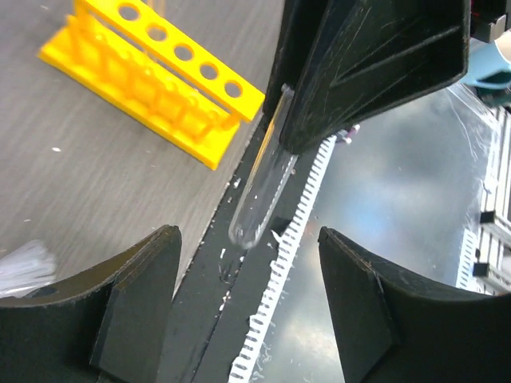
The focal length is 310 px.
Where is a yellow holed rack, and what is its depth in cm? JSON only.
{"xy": [117, 69], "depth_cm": 35.9}
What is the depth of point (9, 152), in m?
0.320
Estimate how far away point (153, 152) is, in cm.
38.4
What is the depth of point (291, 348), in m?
0.410
